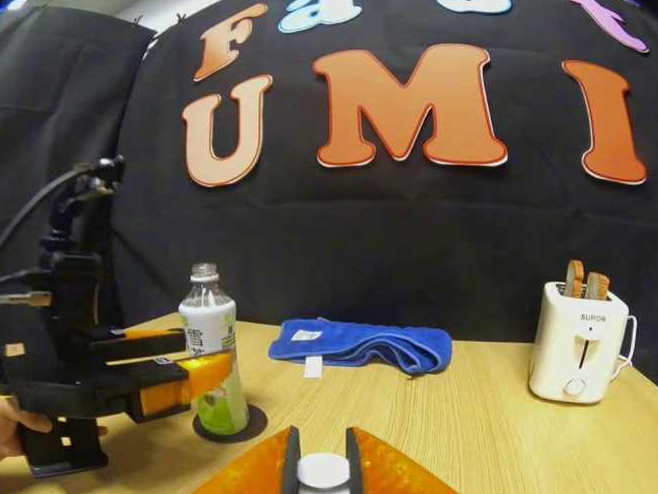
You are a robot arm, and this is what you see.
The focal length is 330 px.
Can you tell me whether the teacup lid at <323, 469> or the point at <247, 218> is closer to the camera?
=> The teacup lid at <323, 469>
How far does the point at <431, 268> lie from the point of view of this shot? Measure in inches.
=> Approx. 21.9 in
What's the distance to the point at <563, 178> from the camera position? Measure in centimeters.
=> Approx. 42.9 cm
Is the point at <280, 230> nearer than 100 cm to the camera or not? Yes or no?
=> Yes
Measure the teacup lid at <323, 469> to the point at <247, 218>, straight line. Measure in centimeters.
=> Approx. 65.1 cm
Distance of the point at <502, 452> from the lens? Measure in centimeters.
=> Approx. 23.0 cm
